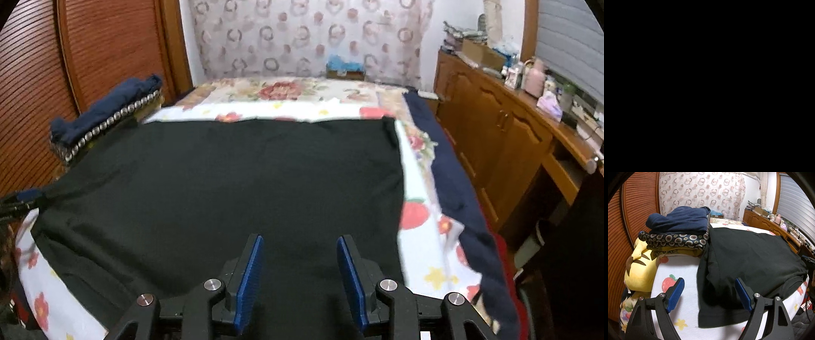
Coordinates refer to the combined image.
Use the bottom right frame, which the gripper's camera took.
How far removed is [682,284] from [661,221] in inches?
6.16

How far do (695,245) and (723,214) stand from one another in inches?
87.79

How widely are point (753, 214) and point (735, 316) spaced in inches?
89.33

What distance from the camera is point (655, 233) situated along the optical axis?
156mm

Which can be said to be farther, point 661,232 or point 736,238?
point 736,238

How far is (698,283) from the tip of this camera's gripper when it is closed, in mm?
26

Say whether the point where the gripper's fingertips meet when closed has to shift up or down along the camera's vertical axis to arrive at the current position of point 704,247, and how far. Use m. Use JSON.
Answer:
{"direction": "up", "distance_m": 0.060}

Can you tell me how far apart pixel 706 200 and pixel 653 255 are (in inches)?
83.28

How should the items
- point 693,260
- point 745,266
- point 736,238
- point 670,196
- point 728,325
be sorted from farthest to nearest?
point 670,196 > point 736,238 > point 693,260 > point 745,266 > point 728,325

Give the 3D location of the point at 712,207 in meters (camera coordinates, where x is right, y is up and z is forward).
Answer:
(0.088, 1.390, 1.829)

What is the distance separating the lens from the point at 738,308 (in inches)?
4.44

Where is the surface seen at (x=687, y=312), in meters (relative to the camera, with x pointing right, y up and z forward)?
(-0.035, -0.087, 0.107)

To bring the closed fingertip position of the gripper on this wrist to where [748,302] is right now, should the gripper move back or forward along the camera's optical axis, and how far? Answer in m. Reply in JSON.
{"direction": "back", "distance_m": 0.065}

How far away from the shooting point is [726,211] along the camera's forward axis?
192.1 cm

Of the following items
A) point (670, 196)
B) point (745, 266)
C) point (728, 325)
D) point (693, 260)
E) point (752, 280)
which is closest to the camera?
point (728, 325)

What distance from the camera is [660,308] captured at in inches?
2.01

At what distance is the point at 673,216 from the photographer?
0.205m

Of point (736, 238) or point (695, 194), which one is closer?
point (736, 238)

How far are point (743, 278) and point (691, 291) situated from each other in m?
0.103

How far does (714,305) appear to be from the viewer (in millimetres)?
118

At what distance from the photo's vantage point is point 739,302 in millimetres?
112

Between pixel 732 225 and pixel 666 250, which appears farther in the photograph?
pixel 732 225

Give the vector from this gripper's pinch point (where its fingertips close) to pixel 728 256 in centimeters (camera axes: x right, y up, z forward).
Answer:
(4.4, 4.0, 4.9)

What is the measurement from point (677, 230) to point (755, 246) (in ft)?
0.833

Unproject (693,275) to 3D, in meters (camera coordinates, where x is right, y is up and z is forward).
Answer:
(-0.034, -0.035, 0.161)

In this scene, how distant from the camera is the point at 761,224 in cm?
142.8

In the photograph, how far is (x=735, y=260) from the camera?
175 mm
